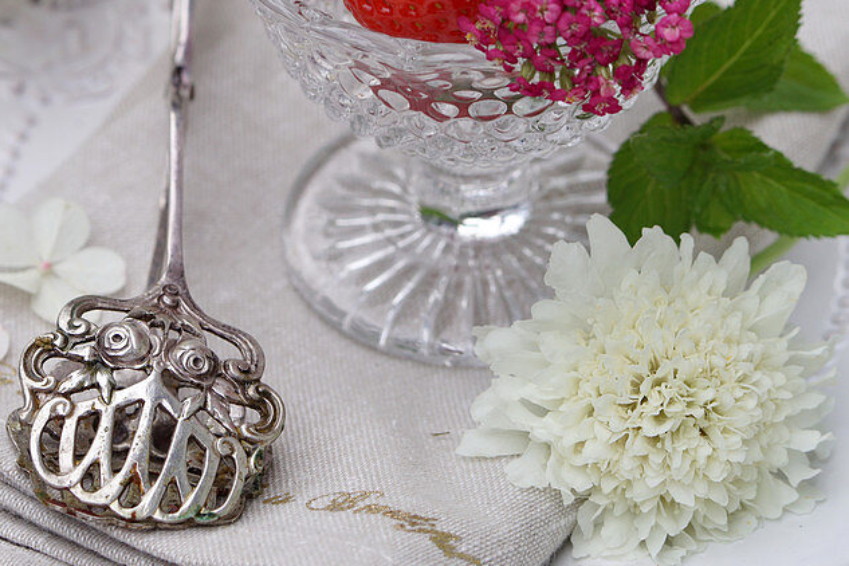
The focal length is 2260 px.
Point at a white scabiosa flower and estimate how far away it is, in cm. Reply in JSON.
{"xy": [656, 393], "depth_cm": 38.4}
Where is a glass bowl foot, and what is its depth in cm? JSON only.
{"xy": [429, 246], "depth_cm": 46.8}
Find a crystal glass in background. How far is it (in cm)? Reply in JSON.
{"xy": [413, 166], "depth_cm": 46.6}
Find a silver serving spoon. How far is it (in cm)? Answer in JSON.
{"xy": [148, 368], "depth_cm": 38.9}
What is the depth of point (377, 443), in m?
0.41
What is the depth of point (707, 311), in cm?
39.1
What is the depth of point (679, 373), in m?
0.39
